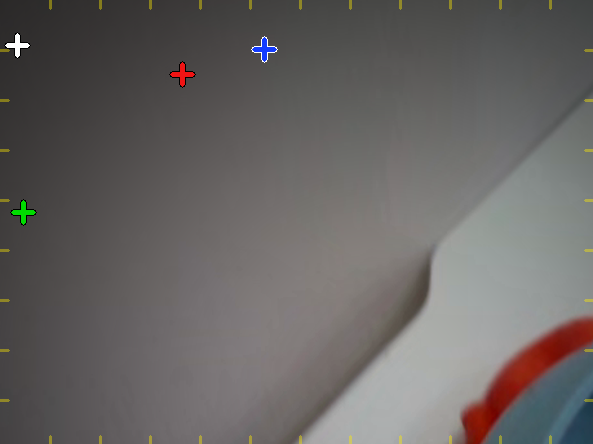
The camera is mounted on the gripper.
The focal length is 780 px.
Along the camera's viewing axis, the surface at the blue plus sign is thirty-one centimetres out.
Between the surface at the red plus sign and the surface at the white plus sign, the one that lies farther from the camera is the surface at the red plus sign.
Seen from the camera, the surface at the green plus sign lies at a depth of twenty-six centimetres.
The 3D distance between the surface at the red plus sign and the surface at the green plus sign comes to eight centimetres.
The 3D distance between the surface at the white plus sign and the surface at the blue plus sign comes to eleven centimetres.
